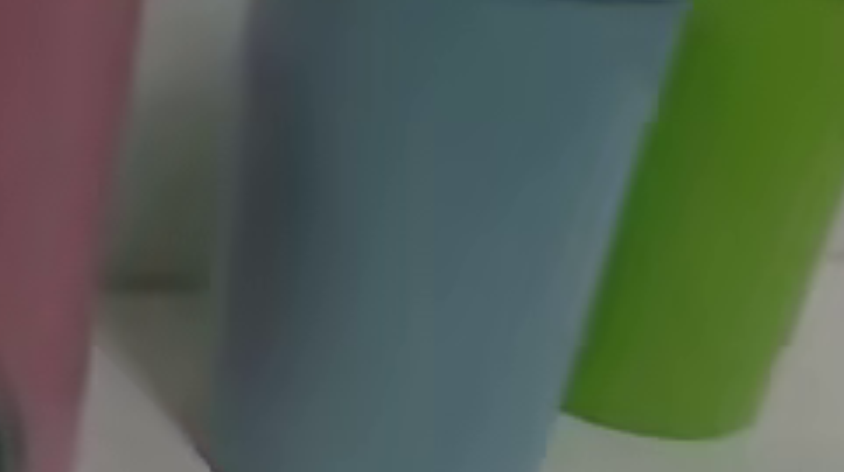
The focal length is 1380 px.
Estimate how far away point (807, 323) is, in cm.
80.2
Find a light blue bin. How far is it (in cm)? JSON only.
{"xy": [439, 148], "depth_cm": 45.4}
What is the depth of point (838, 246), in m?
0.890
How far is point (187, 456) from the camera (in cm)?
55.4
